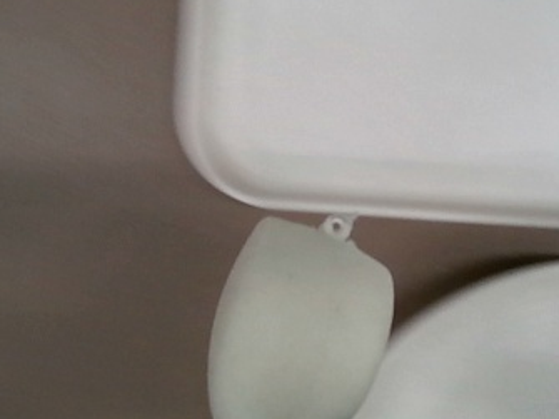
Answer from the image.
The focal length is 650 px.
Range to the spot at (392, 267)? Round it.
About 23 cm
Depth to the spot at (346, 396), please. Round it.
About 13 cm
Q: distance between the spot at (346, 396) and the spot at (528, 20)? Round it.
About 15 cm
